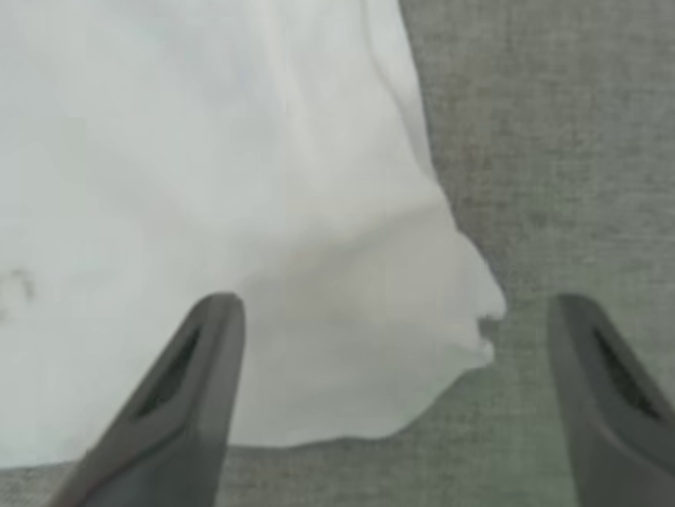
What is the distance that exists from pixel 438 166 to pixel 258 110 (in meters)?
0.030

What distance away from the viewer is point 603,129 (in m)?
0.126

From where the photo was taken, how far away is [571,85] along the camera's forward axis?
12.5 centimetres

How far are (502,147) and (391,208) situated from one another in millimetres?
21

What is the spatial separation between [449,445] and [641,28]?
0.077 metres

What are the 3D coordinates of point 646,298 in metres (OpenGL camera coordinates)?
(0.053, -0.008, -0.129)

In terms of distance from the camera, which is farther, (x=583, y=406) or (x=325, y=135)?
(x=325, y=135)

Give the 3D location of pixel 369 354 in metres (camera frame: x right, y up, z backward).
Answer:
(0.005, -0.017, -0.125)

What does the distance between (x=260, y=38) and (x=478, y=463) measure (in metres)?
0.079

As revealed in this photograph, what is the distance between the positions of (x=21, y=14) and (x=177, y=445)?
7.7cm

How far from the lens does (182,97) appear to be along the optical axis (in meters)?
0.123

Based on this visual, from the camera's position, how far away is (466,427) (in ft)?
0.419

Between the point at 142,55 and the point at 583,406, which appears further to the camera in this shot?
the point at 142,55

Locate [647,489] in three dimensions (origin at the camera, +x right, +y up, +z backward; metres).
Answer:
(0.031, -0.024, -0.074)

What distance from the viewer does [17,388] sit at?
0.124 meters

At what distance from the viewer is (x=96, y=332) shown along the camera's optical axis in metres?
0.125

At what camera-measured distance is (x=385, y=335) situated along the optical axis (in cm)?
12.5

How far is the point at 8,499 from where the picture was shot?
12.5 centimetres

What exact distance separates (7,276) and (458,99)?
78mm

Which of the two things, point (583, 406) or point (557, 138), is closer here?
point (583, 406)

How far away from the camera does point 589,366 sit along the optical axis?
3.51 inches
